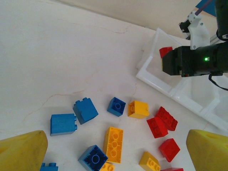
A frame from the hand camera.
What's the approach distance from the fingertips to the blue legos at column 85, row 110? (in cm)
15.0 cm in the pointing direction.
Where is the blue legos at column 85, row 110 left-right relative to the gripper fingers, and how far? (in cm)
It's 5.7 cm left.
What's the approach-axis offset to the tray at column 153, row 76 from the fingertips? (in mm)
Around 283 mm forward.
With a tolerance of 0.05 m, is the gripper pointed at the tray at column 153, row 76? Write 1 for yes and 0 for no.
0
